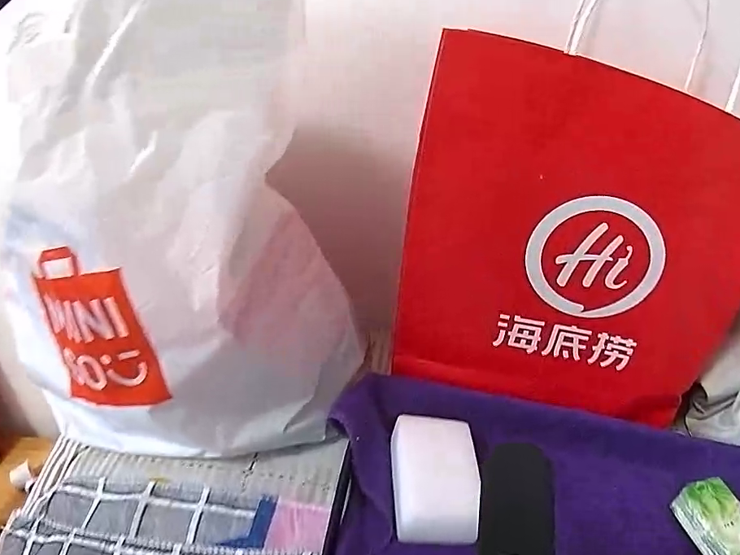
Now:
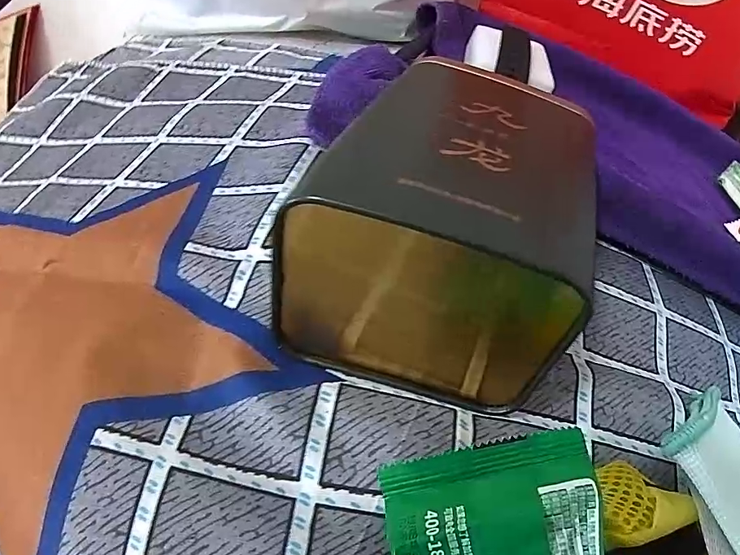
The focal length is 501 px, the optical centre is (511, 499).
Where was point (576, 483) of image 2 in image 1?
out of view
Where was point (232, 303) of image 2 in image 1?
out of view
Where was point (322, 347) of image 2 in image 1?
out of view
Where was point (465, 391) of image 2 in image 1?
out of view
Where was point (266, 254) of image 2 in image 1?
out of view
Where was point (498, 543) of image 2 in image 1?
out of view
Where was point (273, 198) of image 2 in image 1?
out of view
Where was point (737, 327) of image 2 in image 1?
out of view
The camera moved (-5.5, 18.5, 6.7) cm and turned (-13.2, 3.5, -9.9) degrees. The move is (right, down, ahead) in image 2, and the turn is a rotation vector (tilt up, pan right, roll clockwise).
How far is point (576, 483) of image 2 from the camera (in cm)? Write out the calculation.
Same point in image 1: out of view, so can't triangulate
Depth: about 12.1 cm
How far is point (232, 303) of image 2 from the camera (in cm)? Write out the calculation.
Same point in image 1: out of view, so can't triangulate
Depth: about 13.5 cm
